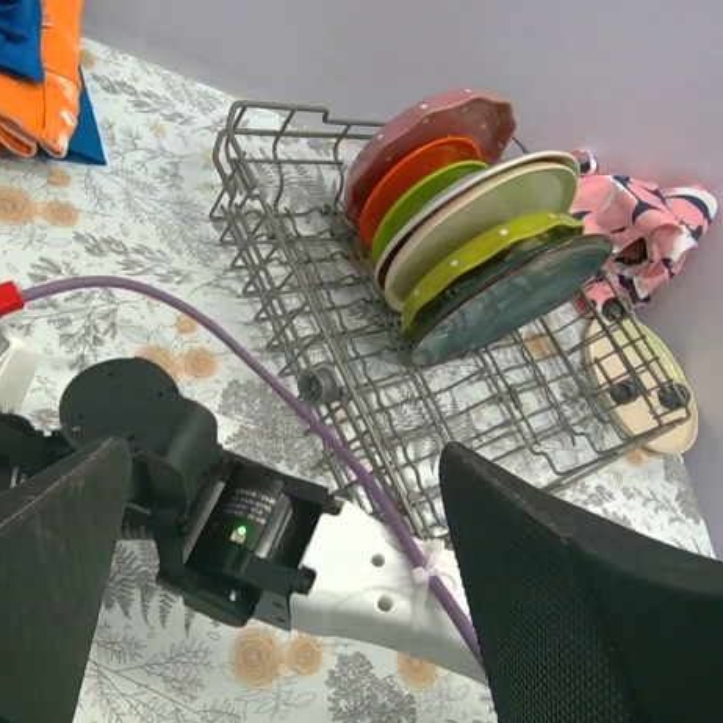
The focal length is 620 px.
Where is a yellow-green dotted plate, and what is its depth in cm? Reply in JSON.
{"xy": [542, 227], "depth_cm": 52.1}
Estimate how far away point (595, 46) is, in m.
0.696
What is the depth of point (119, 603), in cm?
42.0
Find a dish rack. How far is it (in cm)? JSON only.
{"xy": [521, 399], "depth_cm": 70.8}
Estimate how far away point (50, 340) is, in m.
0.477
